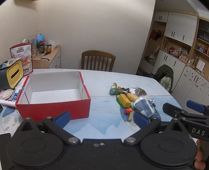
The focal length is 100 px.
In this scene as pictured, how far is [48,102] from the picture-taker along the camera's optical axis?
409 millimetres

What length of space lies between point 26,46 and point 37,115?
48.7 centimetres

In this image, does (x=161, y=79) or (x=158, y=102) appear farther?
(x=161, y=79)

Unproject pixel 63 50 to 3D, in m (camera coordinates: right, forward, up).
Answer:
(-0.536, 1.163, 0.529)

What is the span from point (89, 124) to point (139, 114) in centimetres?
29.0

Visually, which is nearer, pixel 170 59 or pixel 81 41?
pixel 81 41

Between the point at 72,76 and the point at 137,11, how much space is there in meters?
1.356

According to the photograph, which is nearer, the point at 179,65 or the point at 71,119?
the point at 71,119

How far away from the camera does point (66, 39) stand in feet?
3.563

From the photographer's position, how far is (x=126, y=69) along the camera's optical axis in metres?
1.582

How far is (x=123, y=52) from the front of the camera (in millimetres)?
1389

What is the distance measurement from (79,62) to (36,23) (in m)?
0.852

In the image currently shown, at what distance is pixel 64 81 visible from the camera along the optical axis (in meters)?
0.475

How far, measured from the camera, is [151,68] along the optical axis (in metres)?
2.731

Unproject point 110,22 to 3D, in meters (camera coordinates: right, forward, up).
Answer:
(0.100, 1.075, 0.884)

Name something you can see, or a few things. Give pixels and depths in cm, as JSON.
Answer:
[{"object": "green charm", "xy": [115, 89], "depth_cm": 53.6}, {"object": "wooden chair", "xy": [98, 61], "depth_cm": 130.3}, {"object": "jacket-draped chair", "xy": [165, 77], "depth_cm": 142.4}, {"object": "orange toy", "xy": [127, 111], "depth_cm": 43.4}, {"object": "grey packet", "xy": [144, 106], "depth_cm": 44.0}, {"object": "yellow block", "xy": [124, 100], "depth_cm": 47.7}]

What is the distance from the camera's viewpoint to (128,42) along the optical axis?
4.286ft

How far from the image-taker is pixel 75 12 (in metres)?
0.896
